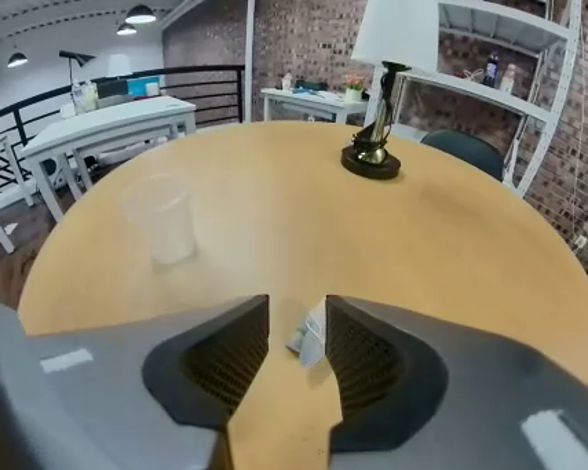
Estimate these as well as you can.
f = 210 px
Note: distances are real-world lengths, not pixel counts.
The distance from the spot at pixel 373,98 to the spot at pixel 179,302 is 1.328 meters.
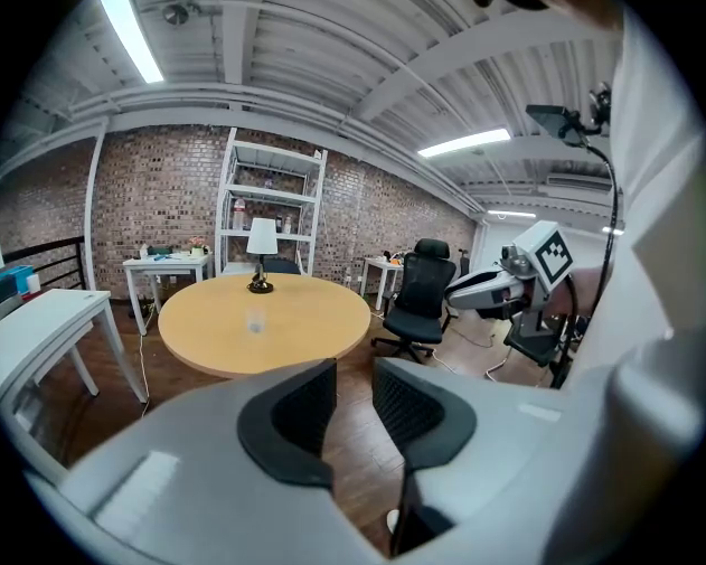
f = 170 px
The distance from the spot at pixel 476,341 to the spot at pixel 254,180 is 3.798 meters.
